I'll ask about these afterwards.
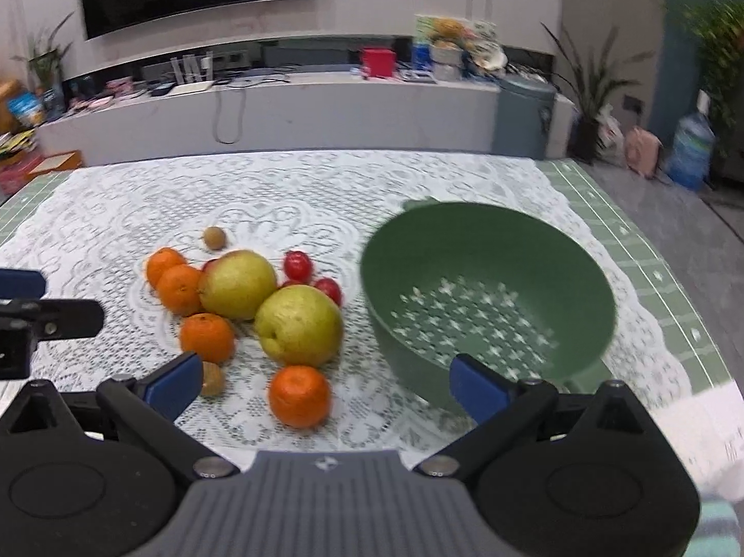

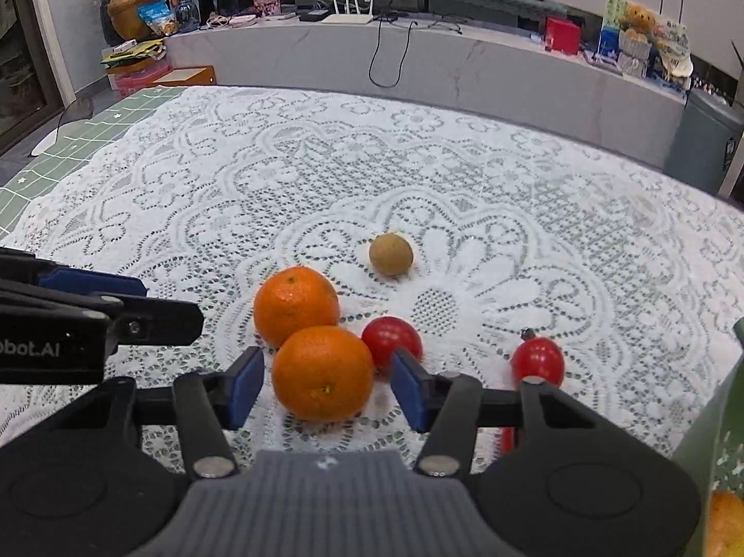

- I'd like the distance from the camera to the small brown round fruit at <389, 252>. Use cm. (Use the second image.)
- approx. 23.5 cm
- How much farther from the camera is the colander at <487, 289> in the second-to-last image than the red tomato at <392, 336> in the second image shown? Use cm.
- 16.6 cm
